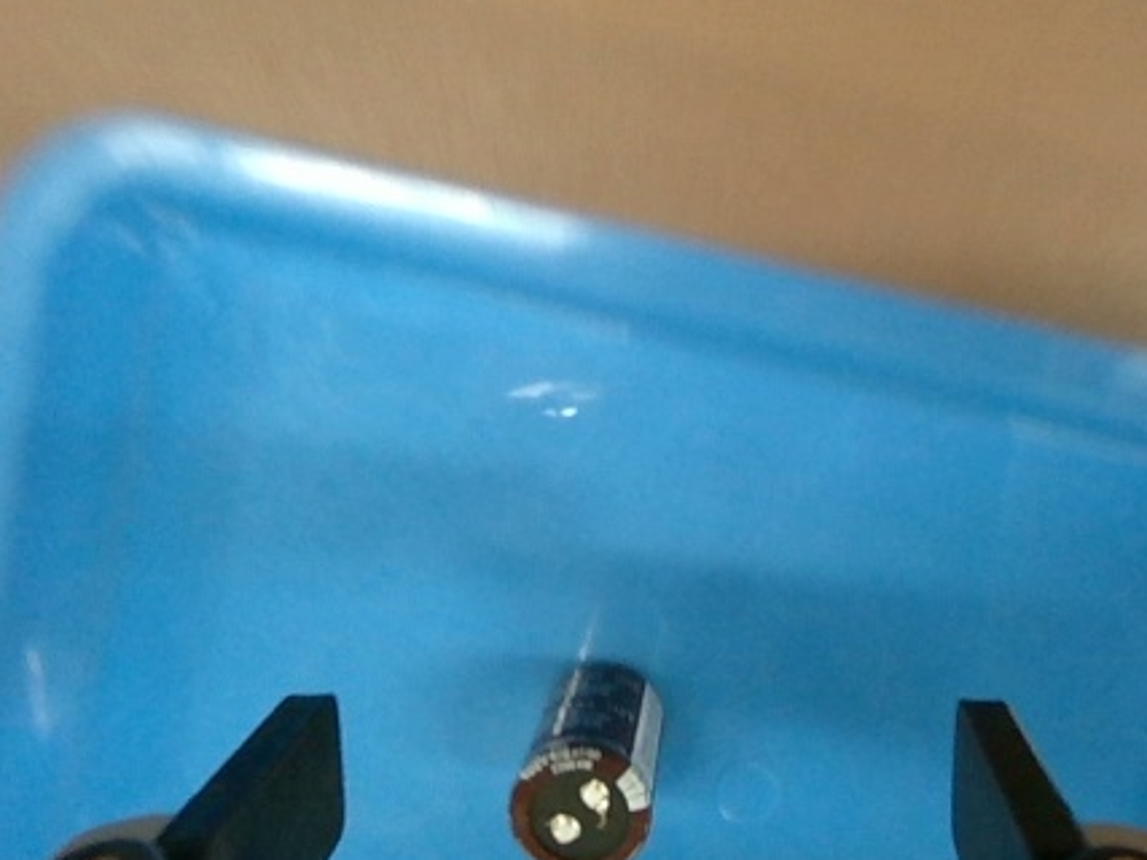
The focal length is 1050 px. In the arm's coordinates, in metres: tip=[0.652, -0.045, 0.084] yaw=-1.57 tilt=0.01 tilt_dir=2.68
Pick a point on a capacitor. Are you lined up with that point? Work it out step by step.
Capacitor: pixel (589, 775)
Going straight down, the gripper lands at: (671, 592)
Gap right in the picture ≈ -0.014 m
Gap up in the picture ≈ -0.021 m
Picture right, in the arm's axes = (cos(yaw), sin(yaw)) = (cos(-1.57), sin(-1.57)) = (0.001, -1.000)
Picture up, in the arm's axes = (-sin(yaw), cos(yaw)) = (1.000, 0.001)
Move = gap right × picture right + gap up × picture up = -0.014 × (0.001, -1.000) + (-0.021) × (1.000, 0.001) = (-0.021, 0.014) m
New position = tip + move = (0.652, -0.045) + (-0.021, 0.014) = (0.631, -0.031) m
Distance to move = √((-0.021)² + 0.014²) = 0.025 m
Lined up (within 0.02 m)? 0.025 ≥ 0.02, so no
